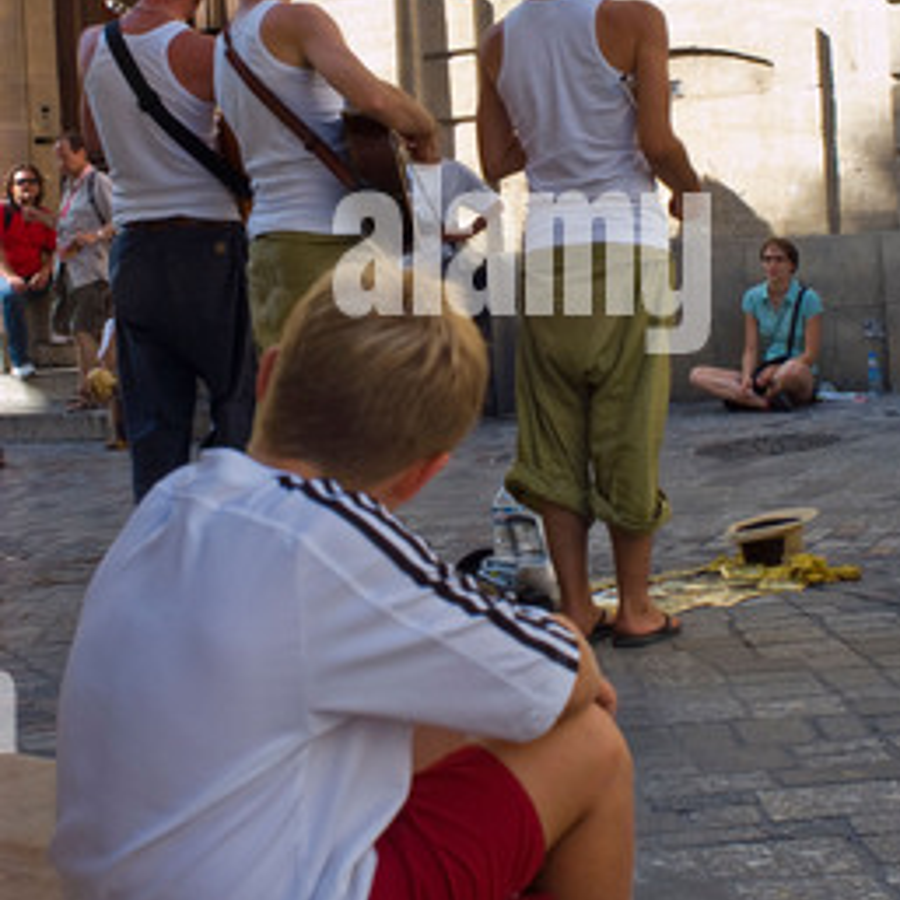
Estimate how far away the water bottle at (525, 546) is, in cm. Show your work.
Endpoints: (504, 486), (530, 594)
Physical size ≈ 29.3 cm
Apparent size = √((530 - 504)² + (594 - 486)²) = 111 px
Focal length ≈ 1900 px
Distance from the camera = focal length · physical size / apparent size = 1900 · 29.3 / 111 = 501.5 cm
